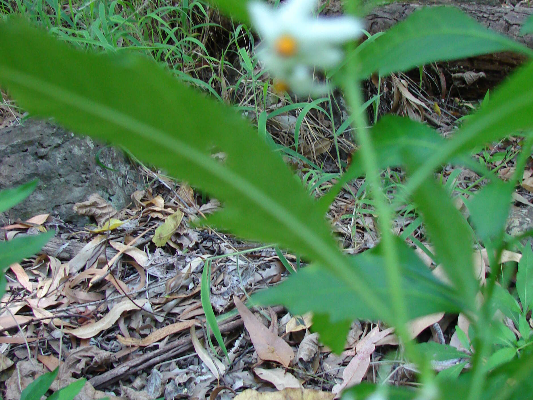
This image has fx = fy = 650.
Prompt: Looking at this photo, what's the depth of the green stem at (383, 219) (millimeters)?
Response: Its depth is about 129 mm.

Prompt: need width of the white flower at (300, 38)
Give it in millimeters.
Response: The white flower at (300, 38): about 20 mm.

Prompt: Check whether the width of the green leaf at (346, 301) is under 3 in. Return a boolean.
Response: true

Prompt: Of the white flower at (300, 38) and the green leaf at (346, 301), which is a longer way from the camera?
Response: It's the green leaf.

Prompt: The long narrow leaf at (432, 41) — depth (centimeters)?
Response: I'd estimate 17 cm.

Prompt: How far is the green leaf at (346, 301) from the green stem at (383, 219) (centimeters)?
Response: It's about 4 cm.

